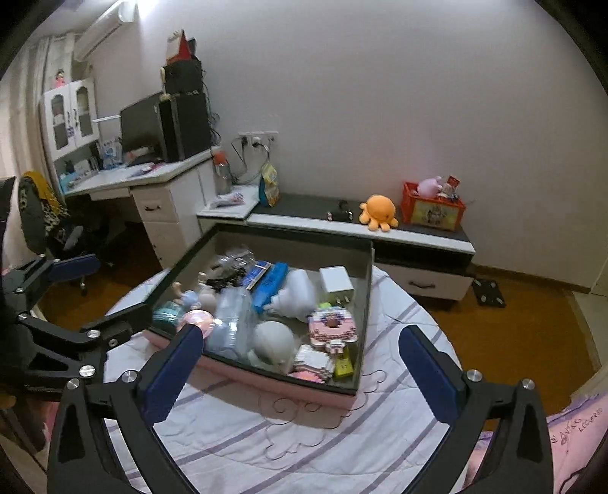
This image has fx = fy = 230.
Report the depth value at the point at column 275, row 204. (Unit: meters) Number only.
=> 1.291
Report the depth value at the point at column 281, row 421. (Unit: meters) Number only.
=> 0.202
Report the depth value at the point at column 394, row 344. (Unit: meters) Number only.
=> 0.268
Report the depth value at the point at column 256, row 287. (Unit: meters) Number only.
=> 0.340
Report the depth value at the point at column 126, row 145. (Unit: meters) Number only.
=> 1.215
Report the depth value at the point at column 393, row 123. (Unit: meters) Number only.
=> 1.000
